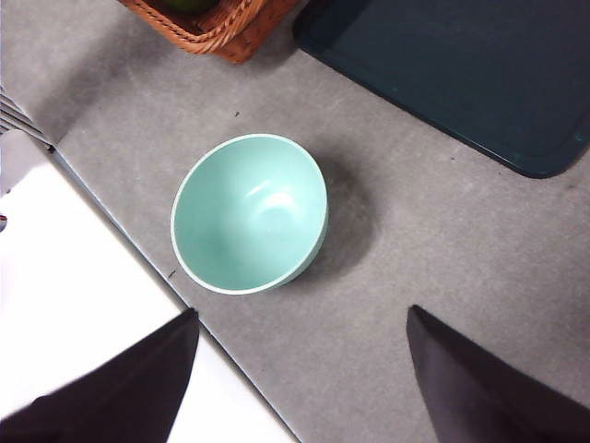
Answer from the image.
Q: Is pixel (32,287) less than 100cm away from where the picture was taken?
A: Yes
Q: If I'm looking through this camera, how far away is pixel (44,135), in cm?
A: 46.5cm
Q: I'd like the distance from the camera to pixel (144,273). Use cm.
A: 36.9cm
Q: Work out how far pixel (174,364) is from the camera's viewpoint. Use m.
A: 0.102m
